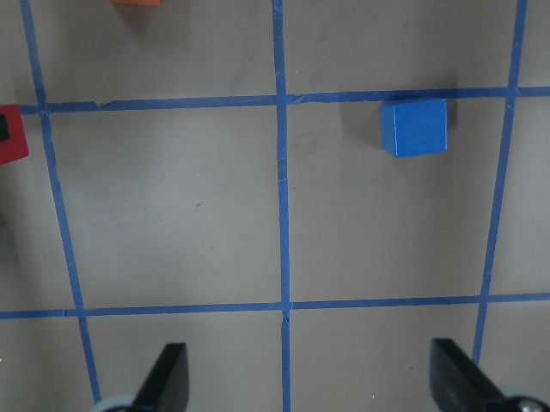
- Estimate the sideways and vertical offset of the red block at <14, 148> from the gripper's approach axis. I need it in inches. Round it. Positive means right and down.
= -10, -4
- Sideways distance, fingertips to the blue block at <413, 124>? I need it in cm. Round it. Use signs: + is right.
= 11
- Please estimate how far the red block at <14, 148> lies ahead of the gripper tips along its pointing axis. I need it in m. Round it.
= 0.21
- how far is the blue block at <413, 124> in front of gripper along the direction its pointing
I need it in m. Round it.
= 0.22
